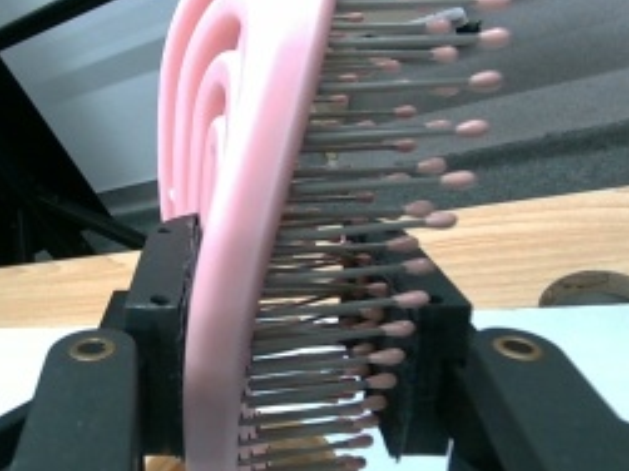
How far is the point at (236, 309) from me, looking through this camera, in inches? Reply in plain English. The z-distance from the camera to the point at (236, 309) is 2.6 in.
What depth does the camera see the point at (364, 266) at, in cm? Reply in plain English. In camera coordinates, the point at (364, 266) has a depth of 8.6 cm.
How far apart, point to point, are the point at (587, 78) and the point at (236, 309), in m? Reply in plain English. The vector from the point at (587, 78) to the point at (236, 309) has a length of 1.558 m.
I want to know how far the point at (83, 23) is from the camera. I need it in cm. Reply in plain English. Measured from the camera, the point at (83, 23) is 132.1 cm away.
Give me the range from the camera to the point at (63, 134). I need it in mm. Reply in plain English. The z-distance from the camera to the point at (63, 134) is 1580 mm.
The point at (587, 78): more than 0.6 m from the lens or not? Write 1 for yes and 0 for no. 1
